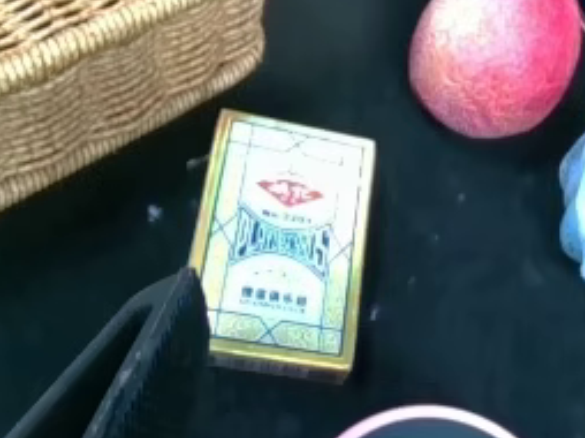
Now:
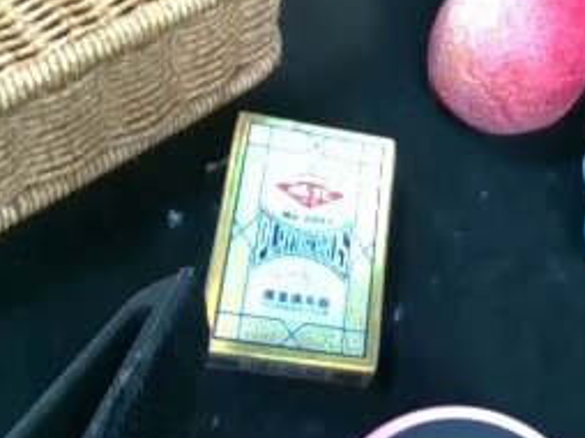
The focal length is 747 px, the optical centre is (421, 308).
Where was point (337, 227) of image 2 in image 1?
[316, 226]
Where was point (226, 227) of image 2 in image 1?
[206, 223]
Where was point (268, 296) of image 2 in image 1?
[246, 293]
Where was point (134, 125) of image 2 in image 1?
[115, 119]
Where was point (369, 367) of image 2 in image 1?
[345, 365]
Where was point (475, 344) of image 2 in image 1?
[450, 344]
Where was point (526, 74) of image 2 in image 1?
[505, 81]
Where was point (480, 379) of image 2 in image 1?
[453, 378]
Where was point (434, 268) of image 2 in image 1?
[411, 269]
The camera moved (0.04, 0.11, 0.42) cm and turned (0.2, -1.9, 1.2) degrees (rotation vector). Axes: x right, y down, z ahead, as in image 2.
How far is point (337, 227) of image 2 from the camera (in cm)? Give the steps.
Match in image 1: (316, 226)
Lens distortion: small
Corrected for the turn = (316, 226) rotated by (-0.2, 1.9, -1.2) degrees = (340, 231)
Parallax in y = 231 - 227 = 4 px, too small to triangulate
Estimated depth ≈ 27.1 cm
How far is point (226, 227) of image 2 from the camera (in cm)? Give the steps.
Match in image 1: (206, 223)
Lens distortion: small
Corrected for the turn = (206, 223) rotated by (-0.2, 1.9, -1.2) degrees = (231, 231)
Parallax in x = 231 - 226 = 5 px, too small to triangulate
Estimated depth ≈ 26.0 cm
